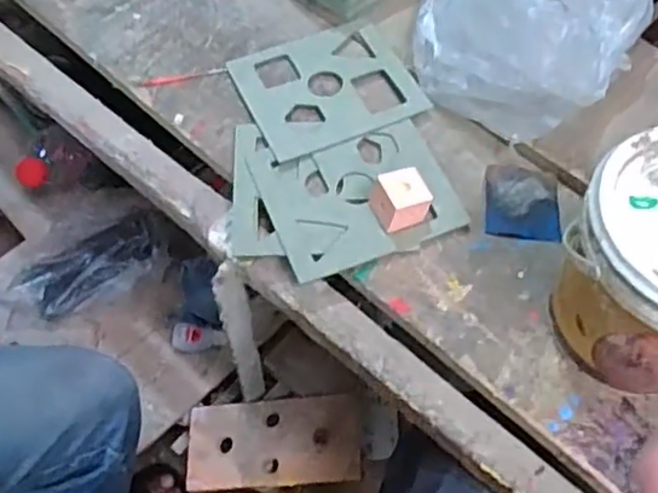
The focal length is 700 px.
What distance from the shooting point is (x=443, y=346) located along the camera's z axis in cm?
47.7

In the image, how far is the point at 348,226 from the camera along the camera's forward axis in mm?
515

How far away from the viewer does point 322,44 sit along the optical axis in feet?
2.01

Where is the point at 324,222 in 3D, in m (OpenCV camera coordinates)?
(-0.003, -0.018, 0.518)

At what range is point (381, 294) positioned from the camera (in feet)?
1.63

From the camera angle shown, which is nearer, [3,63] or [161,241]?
[3,63]

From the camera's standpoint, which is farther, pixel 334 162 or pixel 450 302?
pixel 334 162

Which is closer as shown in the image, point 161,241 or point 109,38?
point 109,38

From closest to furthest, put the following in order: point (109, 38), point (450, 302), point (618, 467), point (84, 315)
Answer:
point (618, 467)
point (450, 302)
point (109, 38)
point (84, 315)

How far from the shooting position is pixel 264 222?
0.53 metres

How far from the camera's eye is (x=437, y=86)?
582 mm

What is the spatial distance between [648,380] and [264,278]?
268mm

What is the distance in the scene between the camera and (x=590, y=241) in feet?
1.25

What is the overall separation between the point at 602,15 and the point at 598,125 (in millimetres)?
88

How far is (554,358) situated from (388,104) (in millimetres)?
241

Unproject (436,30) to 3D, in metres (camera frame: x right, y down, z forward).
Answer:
(0.090, -0.181, 0.583)

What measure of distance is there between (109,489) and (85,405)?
12.2cm

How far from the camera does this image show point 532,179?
0.54 m

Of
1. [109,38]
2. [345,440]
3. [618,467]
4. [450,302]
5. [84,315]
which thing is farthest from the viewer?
[84,315]

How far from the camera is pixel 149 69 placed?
60.5 cm

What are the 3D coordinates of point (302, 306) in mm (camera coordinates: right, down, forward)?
(-19, 44, 513)

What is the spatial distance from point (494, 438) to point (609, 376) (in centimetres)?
8.6

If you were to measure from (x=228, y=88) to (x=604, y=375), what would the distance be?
0.37 metres
